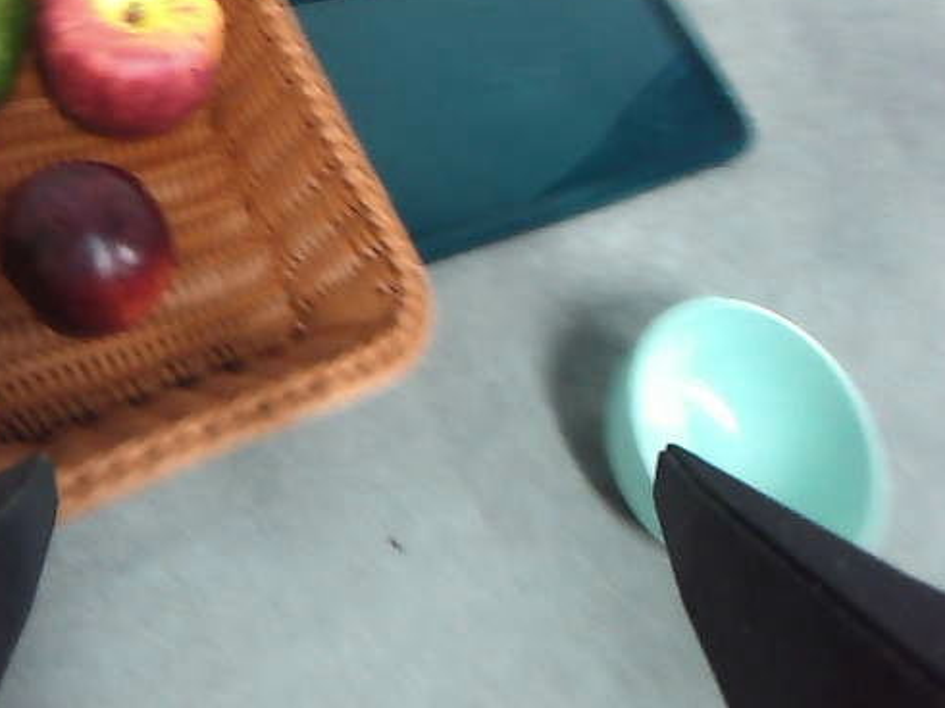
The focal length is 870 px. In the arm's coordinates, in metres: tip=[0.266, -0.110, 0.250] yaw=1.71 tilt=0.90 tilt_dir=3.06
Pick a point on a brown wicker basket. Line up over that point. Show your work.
Brown wicker basket: at (295, 306)
Spot straight below the gripper: (193, 648)
Offset right in the picture ≈ 0.028 m
Offset up in the picture ≈ 0.131 m
Picture right, in the arm's axes = (cos(yaw), sin(yaw)) = (cos(1.71), sin(1.71)) = (-0.139, 0.990)
Picture up, in the arm's axes = (-sin(yaw), cos(yaw)) = (-0.990, -0.139)
Move = offset right × picture right + offset up × picture up = 0.028 × (-0.139, 0.990) + 0.131 × (-0.990, -0.139) = (-0.134, 0.010) m
Target = tip + move = (0.266, -0.110) + (-0.134, 0.010) = (0.132, -0.100) m
Length of the move = √((-0.134)² + 0.010²) = 0.134 m
Lined up before moving (within 0.02 m)? 0.134 ≥ 0.02, so no
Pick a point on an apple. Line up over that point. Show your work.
Apple: at (133, 24)
Spot straight below the gripper: (193, 648)
Offset right in the picture ≈ -0.051 m
Offset up in the picture ≈ 0.206 m
Picture right, in the arm's axes = (cos(yaw), sin(yaw)) = (cos(1.71), sin(1.71)) = (-0.139, 0.990)
Picture up, in the arm's axes = (-sin(yaw), cos(yaw)) = (-0.990, -0.139)
Move = offset right × picture right + offset up × picture up = -0.051 × (-0.139, 0.990) + 0.206 × (-0.990, -0.139) = (-0.197, -0.079) m
Target = tip + move = (0.266, -0.110) + (-0.197, -0.079) = (0.069, -0.189) m
Length of the move = √((-0.197)² + (-0.079)²) = 0.212 m
Lined up before moving (within 0.02 m)? 0.212 ≥ 0.02, so no
